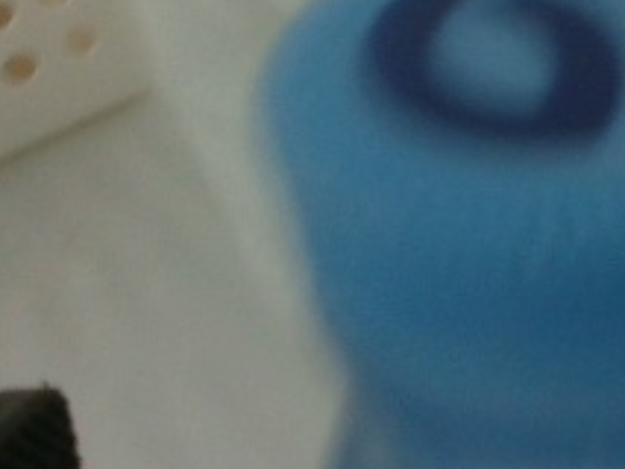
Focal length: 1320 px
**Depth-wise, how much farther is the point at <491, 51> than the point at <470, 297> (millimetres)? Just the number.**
61

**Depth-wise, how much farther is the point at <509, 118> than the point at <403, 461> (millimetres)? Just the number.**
51

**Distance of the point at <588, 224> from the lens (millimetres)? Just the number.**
276

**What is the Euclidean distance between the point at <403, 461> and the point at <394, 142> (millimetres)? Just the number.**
83

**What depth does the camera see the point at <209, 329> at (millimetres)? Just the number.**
274

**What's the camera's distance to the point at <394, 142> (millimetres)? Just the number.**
308

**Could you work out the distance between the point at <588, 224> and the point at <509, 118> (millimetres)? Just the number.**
42

